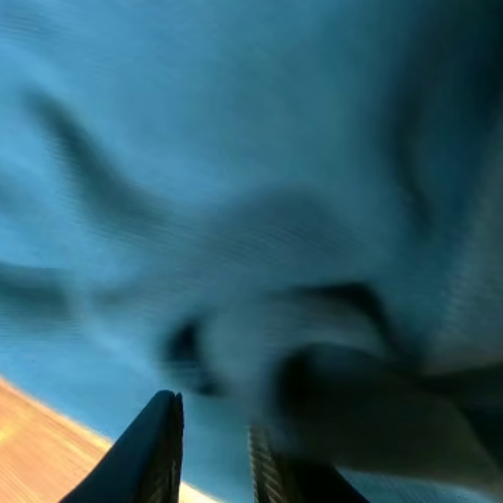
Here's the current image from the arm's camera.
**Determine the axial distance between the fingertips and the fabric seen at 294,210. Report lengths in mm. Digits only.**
44

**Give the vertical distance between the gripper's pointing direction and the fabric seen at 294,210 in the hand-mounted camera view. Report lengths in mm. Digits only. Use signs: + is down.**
-30

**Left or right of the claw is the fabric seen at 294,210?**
right

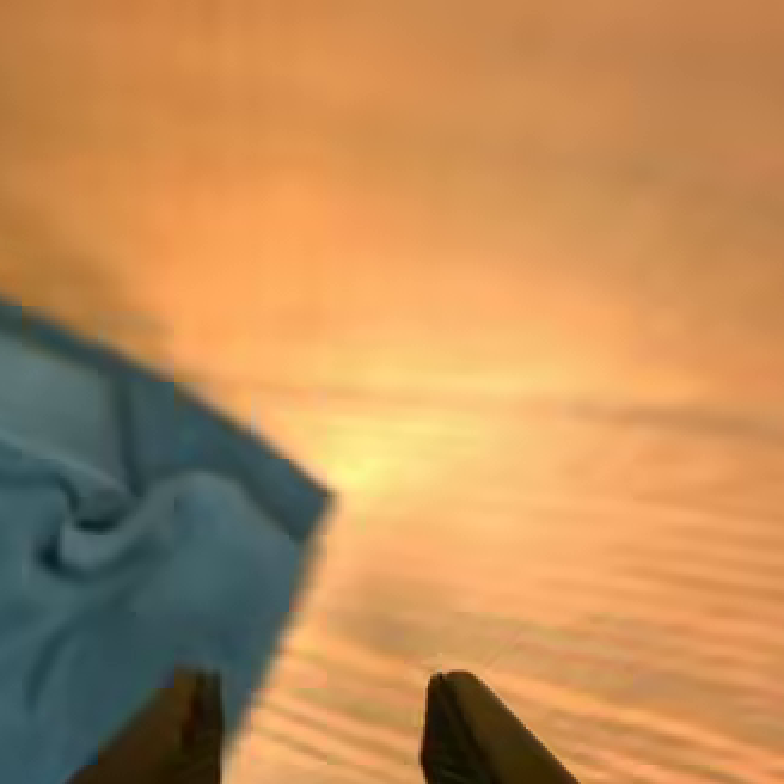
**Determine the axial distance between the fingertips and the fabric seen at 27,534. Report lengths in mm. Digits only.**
191

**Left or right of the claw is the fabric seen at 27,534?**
left

